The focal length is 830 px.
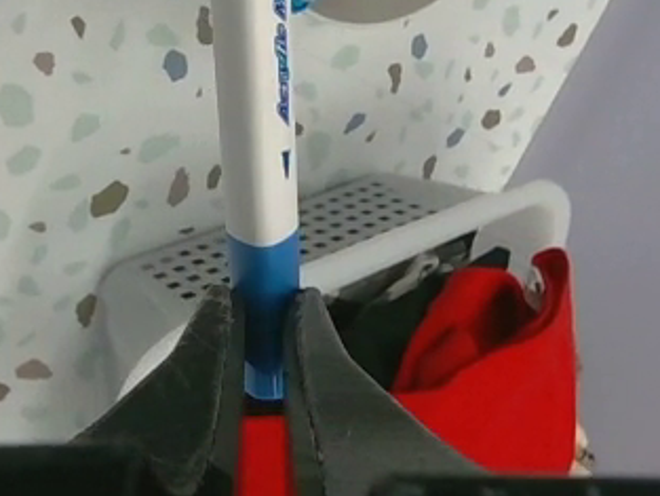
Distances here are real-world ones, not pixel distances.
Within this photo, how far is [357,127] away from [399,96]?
0.107 ft

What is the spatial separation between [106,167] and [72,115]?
0.033 m

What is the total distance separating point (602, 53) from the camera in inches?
23.19

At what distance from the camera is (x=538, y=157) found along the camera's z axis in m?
0.604

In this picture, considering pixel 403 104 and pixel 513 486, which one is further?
pixel 403 104

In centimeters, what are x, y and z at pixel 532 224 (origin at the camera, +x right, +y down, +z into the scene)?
(10.7, -1.3, 44.9)

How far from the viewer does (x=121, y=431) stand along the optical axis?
3.30 inches

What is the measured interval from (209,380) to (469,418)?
0.277 m

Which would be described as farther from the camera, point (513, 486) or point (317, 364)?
point (317, 364)

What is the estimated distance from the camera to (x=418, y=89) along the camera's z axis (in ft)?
1.603

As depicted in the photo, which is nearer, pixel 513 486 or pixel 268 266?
pixel 513 486

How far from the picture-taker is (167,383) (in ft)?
0.322

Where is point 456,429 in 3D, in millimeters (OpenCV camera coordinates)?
(52, 75, 356)

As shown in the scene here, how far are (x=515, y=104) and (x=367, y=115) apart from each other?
0.436ft

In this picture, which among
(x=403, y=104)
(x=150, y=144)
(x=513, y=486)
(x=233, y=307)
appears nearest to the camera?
(x=513, y=486)

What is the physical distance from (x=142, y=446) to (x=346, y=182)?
41.3cm

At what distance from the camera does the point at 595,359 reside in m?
0.572

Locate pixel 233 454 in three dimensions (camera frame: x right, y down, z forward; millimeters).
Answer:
(-9, 20, 80)

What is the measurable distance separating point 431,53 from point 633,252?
202 mm

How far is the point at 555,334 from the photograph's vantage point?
389 millimetres

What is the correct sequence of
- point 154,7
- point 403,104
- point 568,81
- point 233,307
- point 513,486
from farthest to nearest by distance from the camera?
point 568,81 → point 403,104 → point 154,7 → point 233,307 → point 513,486

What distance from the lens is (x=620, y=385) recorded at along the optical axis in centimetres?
55.9

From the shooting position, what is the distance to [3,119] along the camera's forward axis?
1.096 ft
